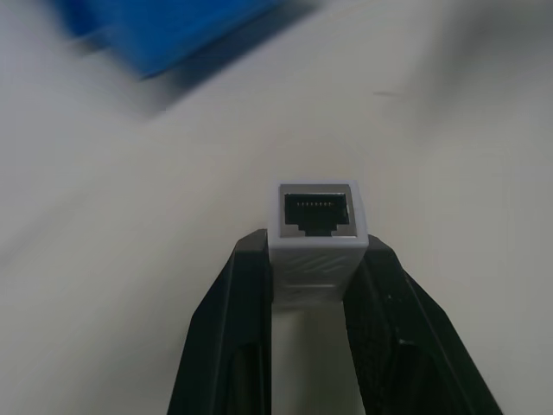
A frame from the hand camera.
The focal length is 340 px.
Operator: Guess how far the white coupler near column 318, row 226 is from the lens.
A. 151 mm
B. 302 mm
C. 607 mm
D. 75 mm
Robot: D
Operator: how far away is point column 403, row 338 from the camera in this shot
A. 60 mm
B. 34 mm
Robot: A
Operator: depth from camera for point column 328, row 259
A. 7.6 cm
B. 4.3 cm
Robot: A
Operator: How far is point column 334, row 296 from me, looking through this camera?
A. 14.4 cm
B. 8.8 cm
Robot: B
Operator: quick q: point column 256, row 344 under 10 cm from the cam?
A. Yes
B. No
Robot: A
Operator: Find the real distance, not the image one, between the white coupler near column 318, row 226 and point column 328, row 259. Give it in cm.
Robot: 0.8 cm
